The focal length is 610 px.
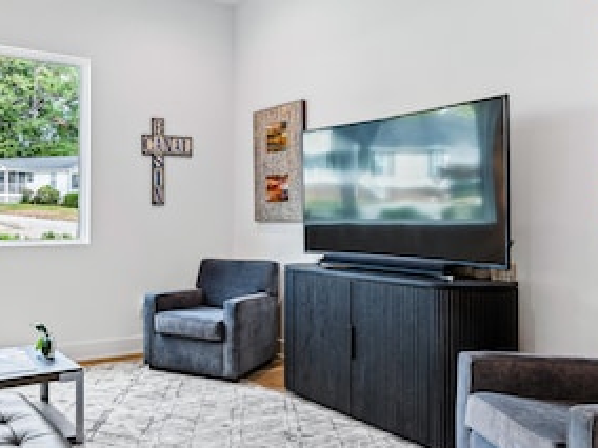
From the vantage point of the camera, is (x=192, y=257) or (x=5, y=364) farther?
(x=192, y=257)

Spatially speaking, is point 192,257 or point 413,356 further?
point 192,257

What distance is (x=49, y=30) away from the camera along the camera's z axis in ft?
14.3

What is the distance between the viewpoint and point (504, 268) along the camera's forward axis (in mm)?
2979

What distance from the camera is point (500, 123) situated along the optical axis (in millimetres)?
2967

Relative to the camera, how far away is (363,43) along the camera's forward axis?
418cm

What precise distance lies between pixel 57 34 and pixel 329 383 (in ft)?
10.6

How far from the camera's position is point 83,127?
462 cm

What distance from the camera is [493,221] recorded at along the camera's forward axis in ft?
9.90

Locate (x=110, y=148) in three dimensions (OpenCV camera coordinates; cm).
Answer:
(-153, -61, 471)

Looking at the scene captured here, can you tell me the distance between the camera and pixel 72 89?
15.1 feet

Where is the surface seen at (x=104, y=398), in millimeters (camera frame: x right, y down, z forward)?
(-1201, 1067, 3596)

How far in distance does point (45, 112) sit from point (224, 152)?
1569mm

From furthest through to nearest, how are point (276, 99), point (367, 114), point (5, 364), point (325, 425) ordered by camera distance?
point (276, 99), point (367, 114), point (325, 425), point (5, 364)

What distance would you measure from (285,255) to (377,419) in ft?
5.77

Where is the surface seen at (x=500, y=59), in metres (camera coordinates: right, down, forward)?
(1.04, -0.88, 3.40)

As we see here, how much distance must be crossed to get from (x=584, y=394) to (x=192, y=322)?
94.5 inches

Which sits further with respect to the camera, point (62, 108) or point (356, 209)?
point (62, 108)

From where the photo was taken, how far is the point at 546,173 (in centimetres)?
320

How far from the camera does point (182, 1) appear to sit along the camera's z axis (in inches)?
200

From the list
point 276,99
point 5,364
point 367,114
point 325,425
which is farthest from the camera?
point 276,99

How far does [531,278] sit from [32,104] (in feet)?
11.8

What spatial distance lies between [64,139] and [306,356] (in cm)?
253
